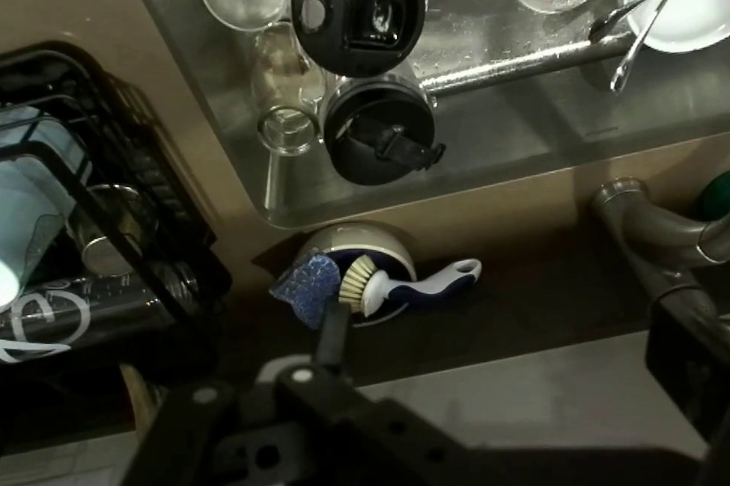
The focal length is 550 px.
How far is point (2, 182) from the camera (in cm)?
36.3
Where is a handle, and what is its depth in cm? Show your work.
Location: (422, 294)
Edge pixels: (394, 300), (480, 271)
Size in pixels = √((480 − 394)² + (300 − 271)²) = 91 px
Real size ≈ 9.7 cm
Distance from the camera = focal length × real size / size in pixels = 550 × 9.7 / 91 = 58.6 cm
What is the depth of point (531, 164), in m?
0.554
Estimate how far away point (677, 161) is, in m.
0.549
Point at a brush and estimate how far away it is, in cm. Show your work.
Location: (369, 286)
Edge pixels: (342, 285), (464, 289)
Size in pixels = √((464 − 342)² + (289 − 285)²) = 122 px
Real size ≈ 12.7 cm
Distance from the camera = focal length × real size / size in pixels = 550 × 12.7 / 122 = 57.3 cm
